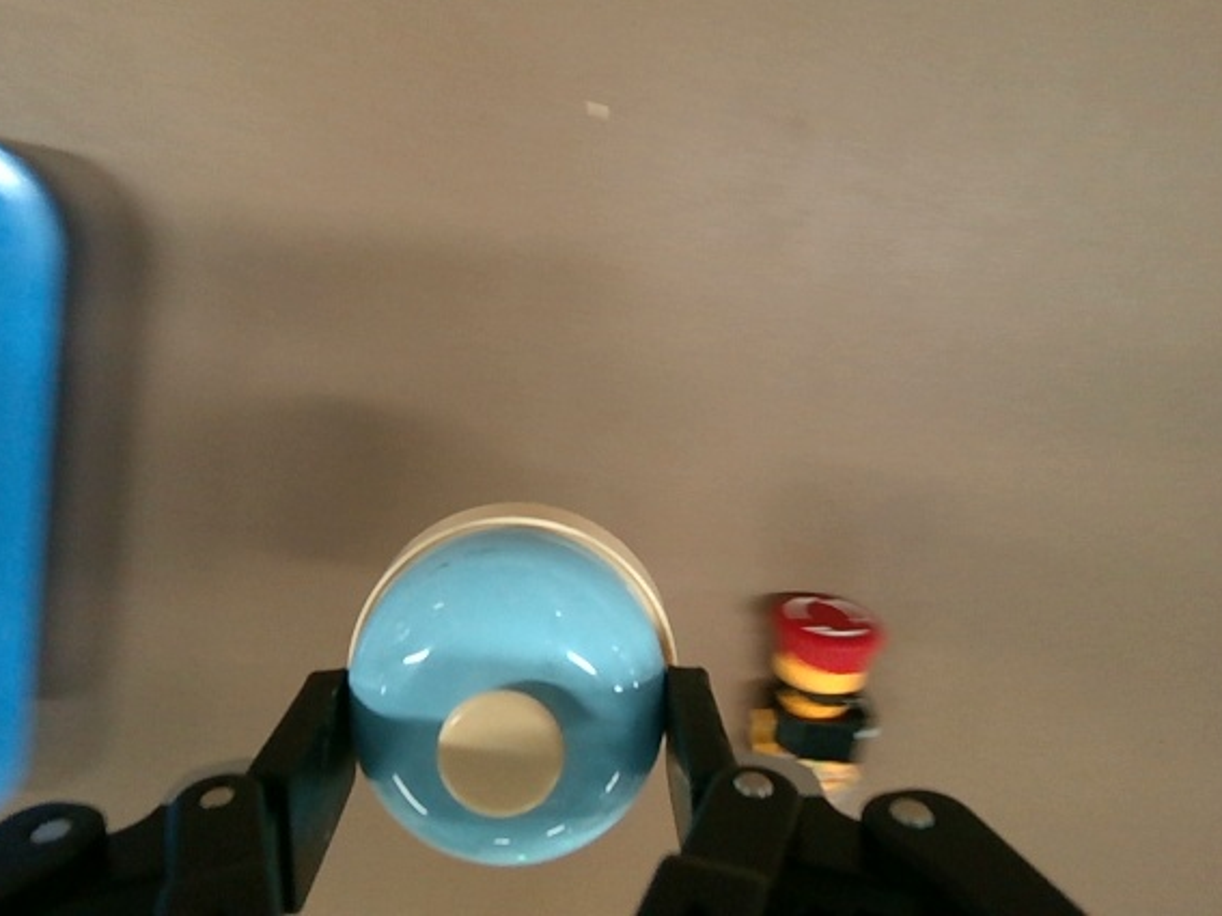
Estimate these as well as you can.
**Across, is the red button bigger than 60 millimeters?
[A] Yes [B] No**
[B] No

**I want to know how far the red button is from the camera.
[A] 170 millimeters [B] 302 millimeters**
[B] 302 millimeters

